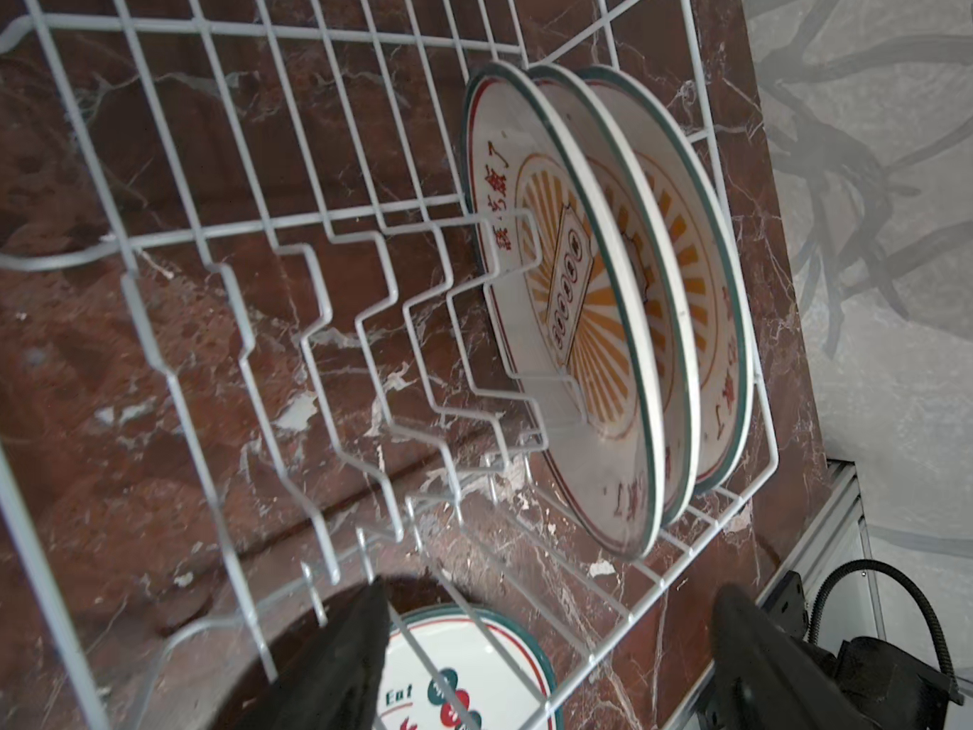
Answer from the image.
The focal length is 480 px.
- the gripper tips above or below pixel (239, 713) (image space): above
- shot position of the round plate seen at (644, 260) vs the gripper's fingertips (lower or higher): higher
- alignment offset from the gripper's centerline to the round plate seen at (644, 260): right: 3.2 centimeters, up: 4.0 centimeters
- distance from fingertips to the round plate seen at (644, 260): 10.0 centimeters
